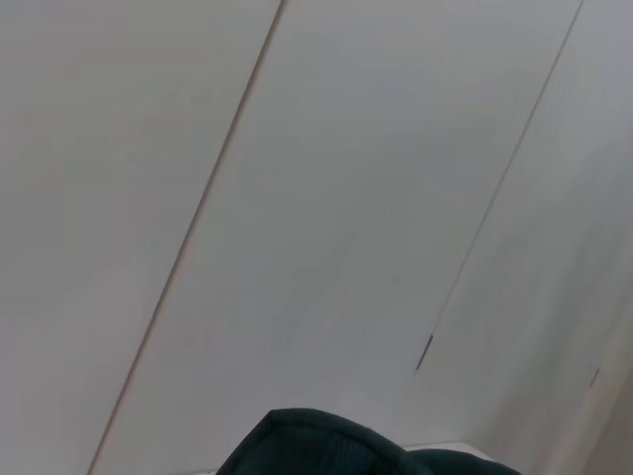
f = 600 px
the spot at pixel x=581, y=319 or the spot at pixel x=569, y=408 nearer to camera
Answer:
the spot at pixel x=581, y=319
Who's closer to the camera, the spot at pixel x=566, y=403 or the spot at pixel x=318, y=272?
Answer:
the spot at pixel x=318, y=272
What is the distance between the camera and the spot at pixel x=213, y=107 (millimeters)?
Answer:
about 353 mm
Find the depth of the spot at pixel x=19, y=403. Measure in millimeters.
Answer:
about 335 mm
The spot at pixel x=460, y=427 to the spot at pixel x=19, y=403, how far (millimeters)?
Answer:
about 641 mm
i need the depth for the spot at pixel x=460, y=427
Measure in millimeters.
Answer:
about 833 mm
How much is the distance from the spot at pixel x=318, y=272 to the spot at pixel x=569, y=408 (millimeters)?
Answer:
about 926 mm
